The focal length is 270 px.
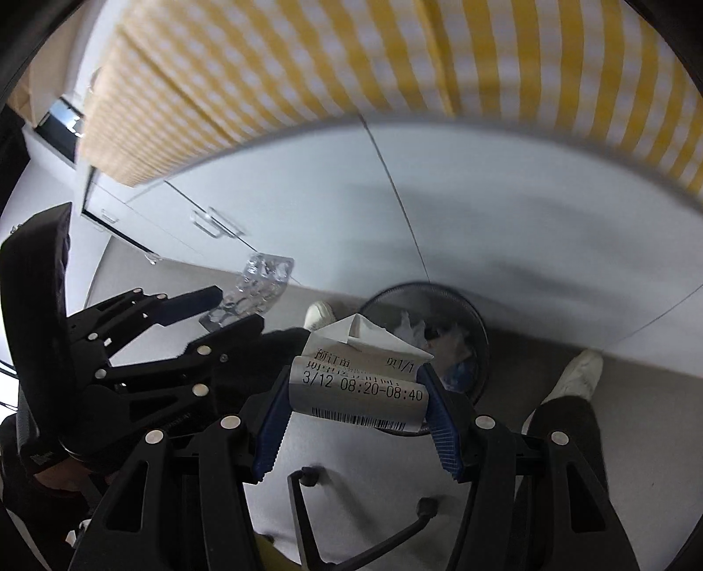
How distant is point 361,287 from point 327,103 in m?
0.47

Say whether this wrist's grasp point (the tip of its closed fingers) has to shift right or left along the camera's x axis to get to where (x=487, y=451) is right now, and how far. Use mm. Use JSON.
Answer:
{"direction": "right", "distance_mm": 36}

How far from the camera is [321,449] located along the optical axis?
0.65 m

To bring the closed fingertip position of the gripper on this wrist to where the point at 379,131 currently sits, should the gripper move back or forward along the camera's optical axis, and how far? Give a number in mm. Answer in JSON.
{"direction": "forward", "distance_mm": 44}

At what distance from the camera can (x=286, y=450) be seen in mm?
685

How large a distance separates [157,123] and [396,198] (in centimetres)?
25.6

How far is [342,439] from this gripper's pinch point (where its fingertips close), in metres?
0.60

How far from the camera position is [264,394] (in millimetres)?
92

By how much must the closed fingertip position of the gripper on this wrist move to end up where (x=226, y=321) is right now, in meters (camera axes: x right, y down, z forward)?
(-0.098, -0.021, 0.061)

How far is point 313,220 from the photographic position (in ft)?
1.17

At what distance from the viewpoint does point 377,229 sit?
1.062ft

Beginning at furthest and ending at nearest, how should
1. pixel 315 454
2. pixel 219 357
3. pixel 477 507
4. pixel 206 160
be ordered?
1. pixel 315 454
2. pixel 206 160
3. pixel 219 357
4. pixel 477 507

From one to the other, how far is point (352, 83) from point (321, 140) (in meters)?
0.10

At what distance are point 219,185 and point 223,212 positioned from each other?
99 mm

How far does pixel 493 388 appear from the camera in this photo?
54.2 cm

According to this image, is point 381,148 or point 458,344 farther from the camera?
point 458,344

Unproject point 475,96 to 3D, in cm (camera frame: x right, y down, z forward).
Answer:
(5.9, -10.0, 9.3)

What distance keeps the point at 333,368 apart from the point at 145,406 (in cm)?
8.3

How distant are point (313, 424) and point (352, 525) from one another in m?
0.32

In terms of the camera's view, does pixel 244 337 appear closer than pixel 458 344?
Yes

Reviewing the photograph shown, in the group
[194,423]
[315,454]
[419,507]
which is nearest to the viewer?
[194,423]

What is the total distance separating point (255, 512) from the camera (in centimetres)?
63.6

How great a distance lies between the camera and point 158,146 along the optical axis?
0.20 m

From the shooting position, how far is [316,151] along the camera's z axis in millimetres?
218

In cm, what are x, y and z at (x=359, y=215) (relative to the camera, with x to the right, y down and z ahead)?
(0.6, -10.1, 30.6)

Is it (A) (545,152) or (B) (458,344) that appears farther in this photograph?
(B) (458,344)

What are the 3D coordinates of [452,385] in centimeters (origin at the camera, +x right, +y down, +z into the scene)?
(18.3, 15.6, 46.3)
